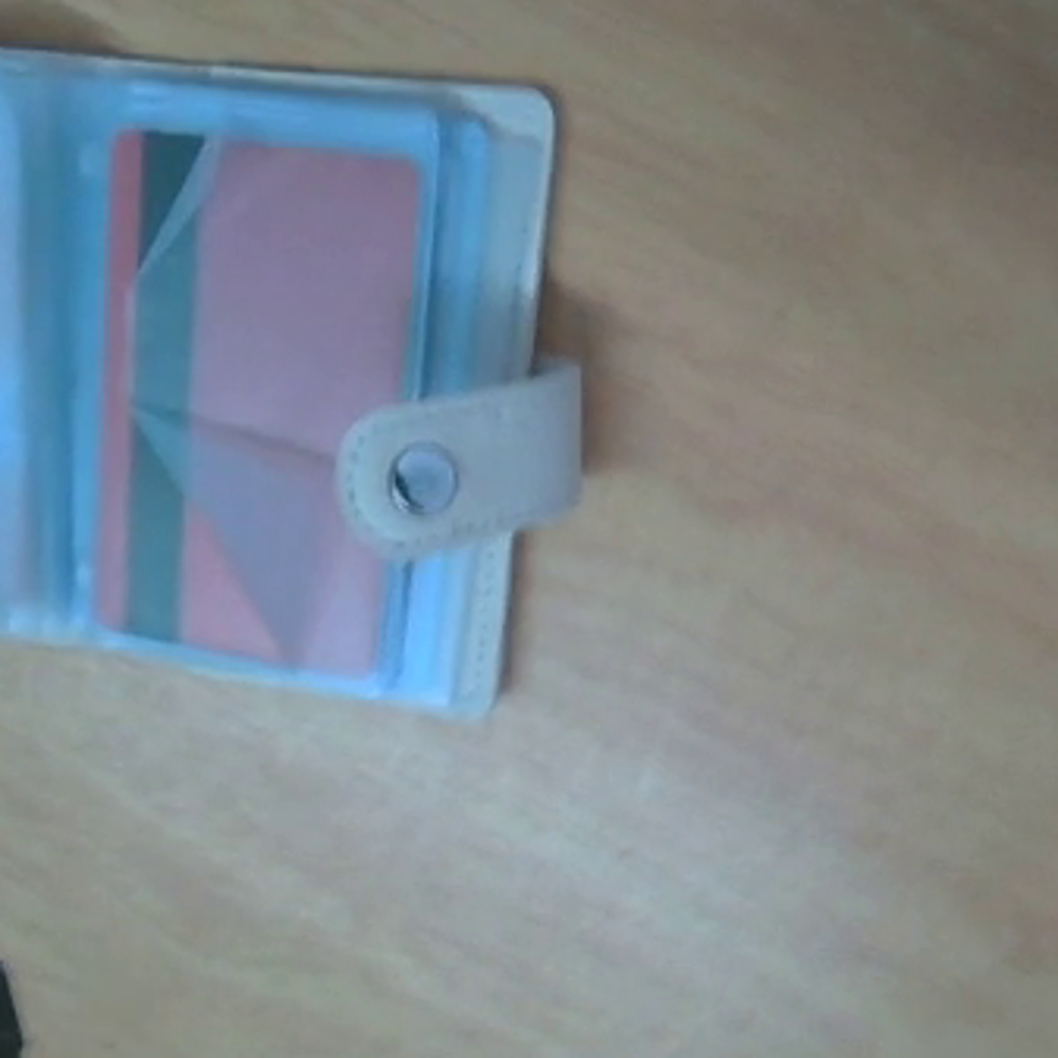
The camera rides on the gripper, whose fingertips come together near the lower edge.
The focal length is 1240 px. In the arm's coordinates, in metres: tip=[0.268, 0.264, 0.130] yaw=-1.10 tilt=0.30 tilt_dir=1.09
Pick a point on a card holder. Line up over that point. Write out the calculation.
Card holder: pixel (133, 356)
Where the gripper would land: (687, 643)
Error right in the picture ≈ -0.094 m
Error up in the picture ≈ 0.048 m
Picture right, in the arm's axes = (cos(yaw), sin(yaw)) = (cos(-1.10), sin(-1.10)) = (0.454, -0.891)
Picture up, in the arm's axes = (-sin(yaw), cos(yaw)) = (0.891, 0.454)
Move = error right × picture right + error up × picture up = -0.094 × (0.454, -0.891) + 0.048 × (0.891, 0.454) = (0.000, 0.106) m
Goal = tip + move = (0.268, 0.264) + (0.000, 0.106) = (0.268, 0.370) m
Length of the move = √(0.000² + 0.106²) = 0.106 m
Already lined up (within 0.02 m)? 0.106 ≥ 0.02, so no
